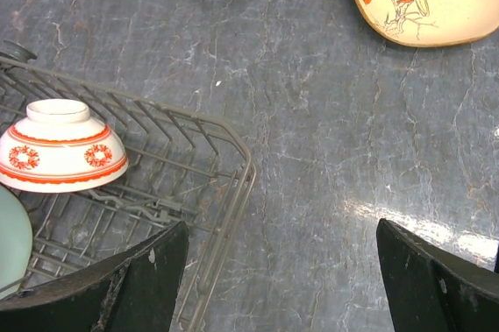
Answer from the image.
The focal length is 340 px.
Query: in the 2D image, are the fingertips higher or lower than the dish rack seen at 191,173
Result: lower
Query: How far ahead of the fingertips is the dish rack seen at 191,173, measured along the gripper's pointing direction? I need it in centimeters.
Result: 17.8
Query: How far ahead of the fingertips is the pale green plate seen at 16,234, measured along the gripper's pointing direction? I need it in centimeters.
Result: 10.0
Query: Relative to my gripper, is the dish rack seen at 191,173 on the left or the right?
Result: left
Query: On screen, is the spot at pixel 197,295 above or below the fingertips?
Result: below
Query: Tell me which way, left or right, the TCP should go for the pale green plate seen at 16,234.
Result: left
